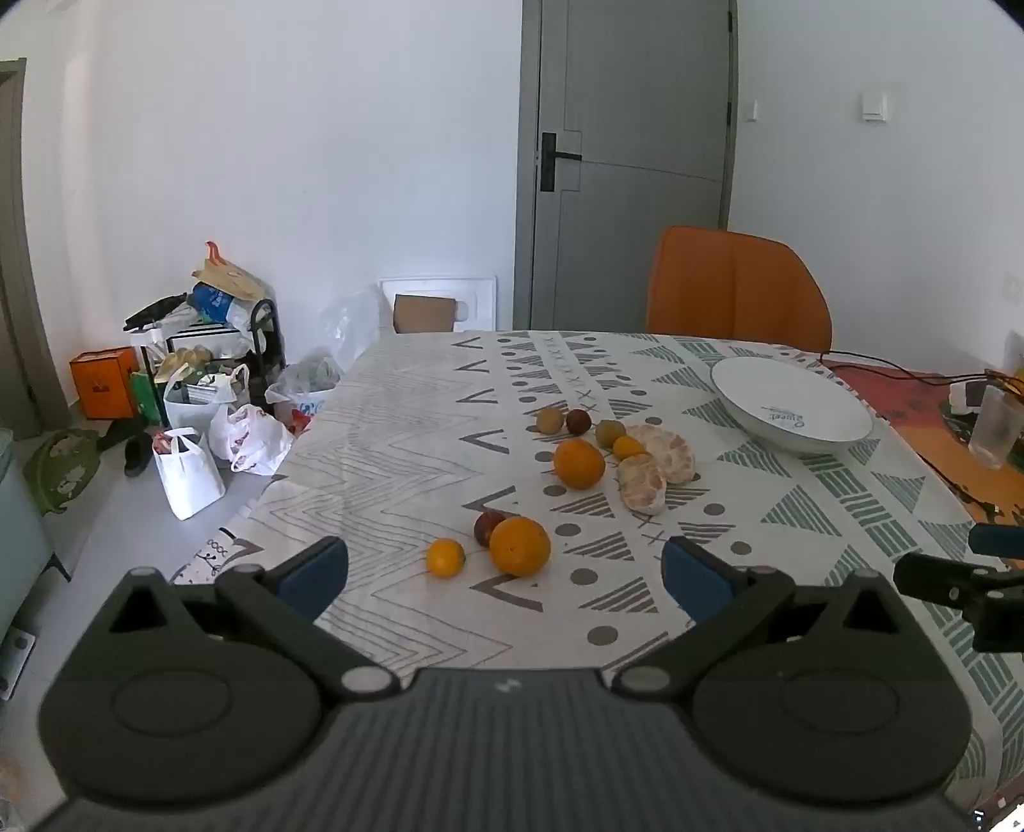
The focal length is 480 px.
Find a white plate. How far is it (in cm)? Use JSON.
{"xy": [784, 402], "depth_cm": 52.6}
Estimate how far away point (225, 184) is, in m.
1.547
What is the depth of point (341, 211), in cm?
167.7
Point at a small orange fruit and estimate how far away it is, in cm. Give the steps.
Pixel: (520, 544)
Edges: (506, 519), (533, 573)
Size in pixels = sqrt((533 - 506)^2 + (573 - 519)^2) = 60 px
Physical size ≈ 4.0 cm
Distance = focal length * physical size / size in pixels = 480 * 4.0 / 60 = 32.0 cm
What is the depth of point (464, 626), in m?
0.268
